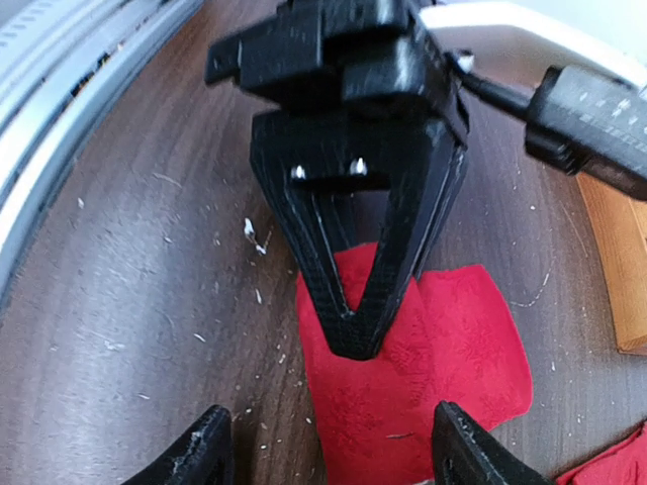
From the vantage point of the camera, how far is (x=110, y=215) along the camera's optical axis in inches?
4.97

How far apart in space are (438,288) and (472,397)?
52mm

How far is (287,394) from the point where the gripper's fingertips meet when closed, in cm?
3.4

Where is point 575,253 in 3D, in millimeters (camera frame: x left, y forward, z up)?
(-204, 233, -11)

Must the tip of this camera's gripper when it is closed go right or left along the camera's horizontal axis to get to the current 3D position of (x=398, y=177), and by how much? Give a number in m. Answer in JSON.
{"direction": "right", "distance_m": 0.017}

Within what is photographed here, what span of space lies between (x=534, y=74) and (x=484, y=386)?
0.13 m

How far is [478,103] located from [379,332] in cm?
25.8

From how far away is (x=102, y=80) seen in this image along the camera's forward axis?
6.01 inches

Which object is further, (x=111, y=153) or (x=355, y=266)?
(x=111, y=153)

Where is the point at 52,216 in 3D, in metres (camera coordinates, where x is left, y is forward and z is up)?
(0.120, 0.115, 0.010)

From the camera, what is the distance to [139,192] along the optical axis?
5.34 inches

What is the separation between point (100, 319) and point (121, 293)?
0.045 feet

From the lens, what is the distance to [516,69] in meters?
0.09

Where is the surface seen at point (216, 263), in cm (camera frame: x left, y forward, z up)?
(4.5, 13.5, -0.9)

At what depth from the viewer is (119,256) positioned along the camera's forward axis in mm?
121

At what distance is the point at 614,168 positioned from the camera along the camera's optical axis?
2.71 inches

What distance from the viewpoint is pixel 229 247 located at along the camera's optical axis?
0.14 meters

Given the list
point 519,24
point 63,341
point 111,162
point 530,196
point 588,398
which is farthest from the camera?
point 530,196

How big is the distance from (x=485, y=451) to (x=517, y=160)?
0.844ft

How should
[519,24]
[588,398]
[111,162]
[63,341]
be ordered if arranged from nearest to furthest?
[519,24]
[63,341]
[111,162]
[588,398]

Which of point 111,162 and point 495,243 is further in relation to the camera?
point 495,243

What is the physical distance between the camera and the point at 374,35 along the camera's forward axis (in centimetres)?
6.8

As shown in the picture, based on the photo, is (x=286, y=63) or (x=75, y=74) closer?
(x=286, y=63)

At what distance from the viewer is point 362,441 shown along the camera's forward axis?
105 mm

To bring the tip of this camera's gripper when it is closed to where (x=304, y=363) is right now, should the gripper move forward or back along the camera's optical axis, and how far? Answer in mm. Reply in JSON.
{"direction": "forward", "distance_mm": 37}

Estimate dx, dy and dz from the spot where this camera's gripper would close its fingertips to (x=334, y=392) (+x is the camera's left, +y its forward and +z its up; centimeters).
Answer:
(0.0, 1.9, 0.2)

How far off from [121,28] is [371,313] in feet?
0.79
